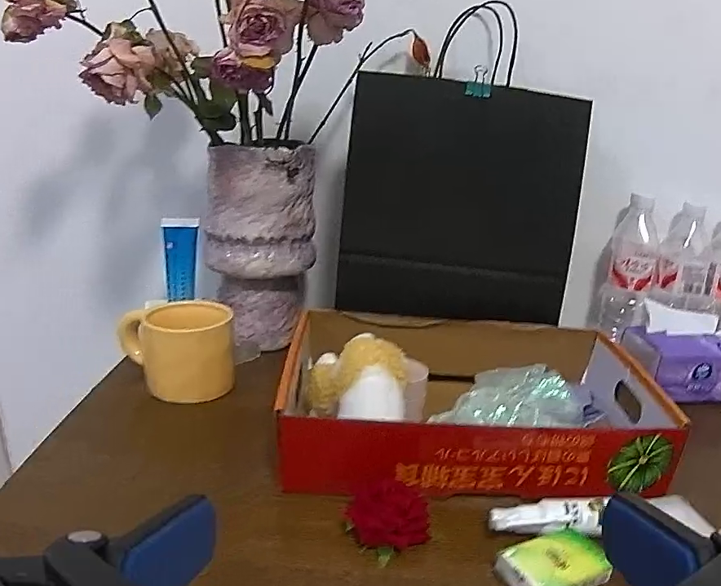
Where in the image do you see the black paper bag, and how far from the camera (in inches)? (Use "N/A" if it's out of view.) [462, 201], 25.1 in
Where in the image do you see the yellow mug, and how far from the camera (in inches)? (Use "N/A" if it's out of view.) [188, 361], 22.3 in
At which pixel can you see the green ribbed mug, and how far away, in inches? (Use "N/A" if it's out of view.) N/A
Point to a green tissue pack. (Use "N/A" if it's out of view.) [552, 569]
